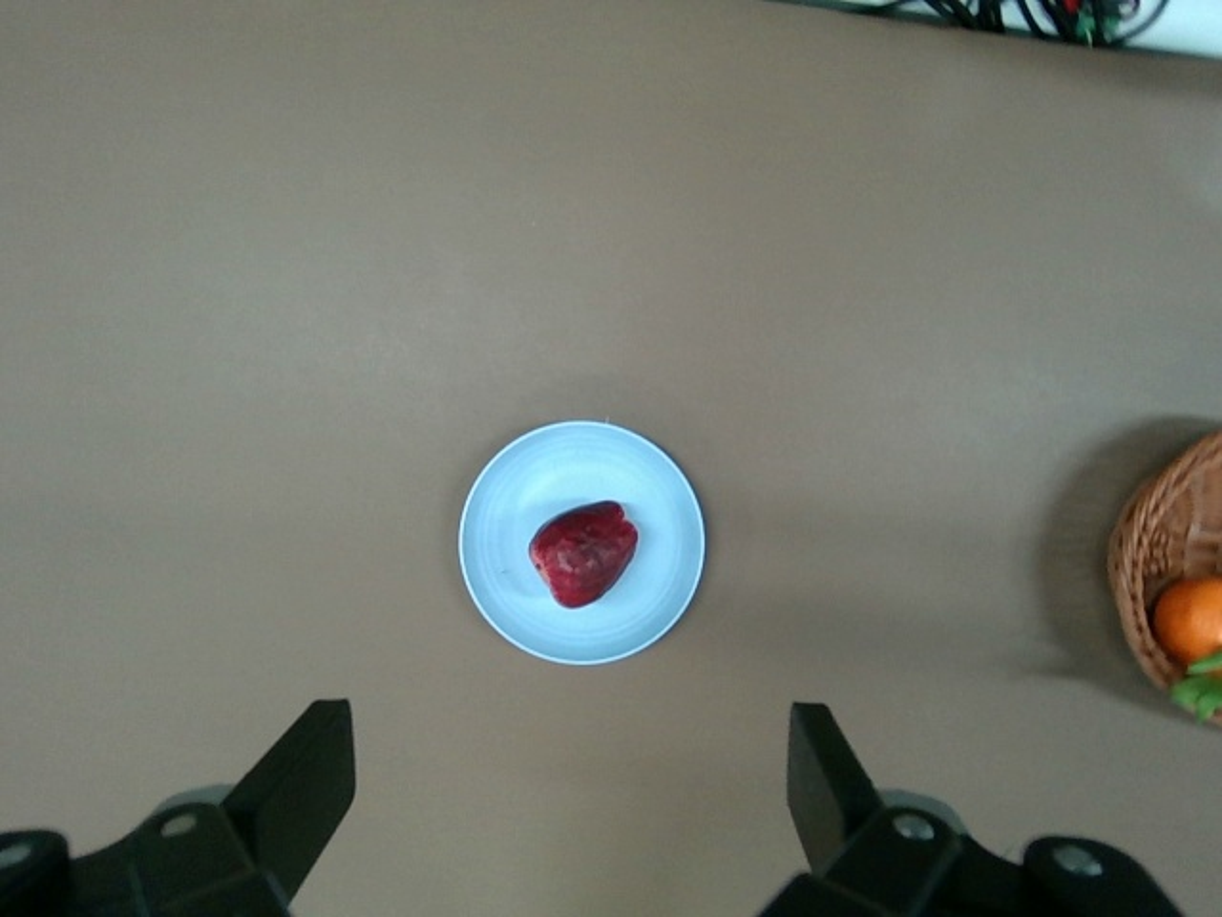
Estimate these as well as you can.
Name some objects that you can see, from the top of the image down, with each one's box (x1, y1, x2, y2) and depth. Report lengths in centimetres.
- light blue plate: [460, 422, 705, 665]; 61.2 cm
- brown wicker basket: [1107, 432, 1222, 690]; 57.3 cm
- red apple: [529, 501, 638, 608]; 53.1 cm

